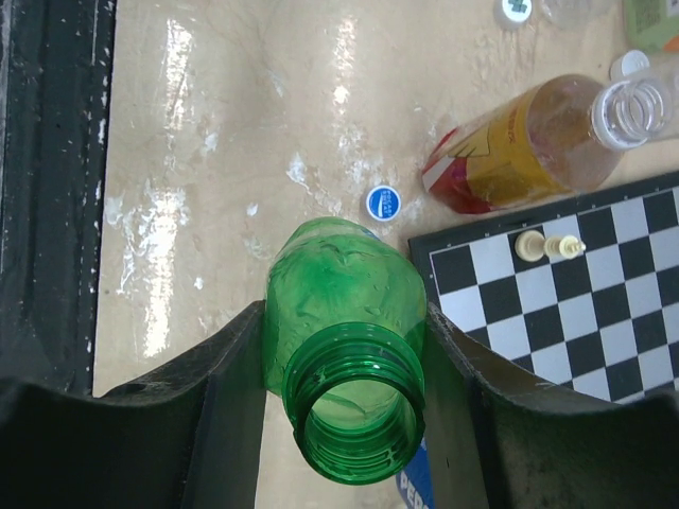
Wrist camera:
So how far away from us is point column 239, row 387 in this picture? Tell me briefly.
It's about 10.0 centimetres away.
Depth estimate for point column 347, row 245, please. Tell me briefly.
It's roughly 13.0 centimetres from the lens.
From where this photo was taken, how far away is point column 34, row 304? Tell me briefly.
The camera is 29.4 centimetres from point column 34, row 304.
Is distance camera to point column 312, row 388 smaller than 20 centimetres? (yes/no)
Yes
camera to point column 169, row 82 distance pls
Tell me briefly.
That's 31.1 centimetres.
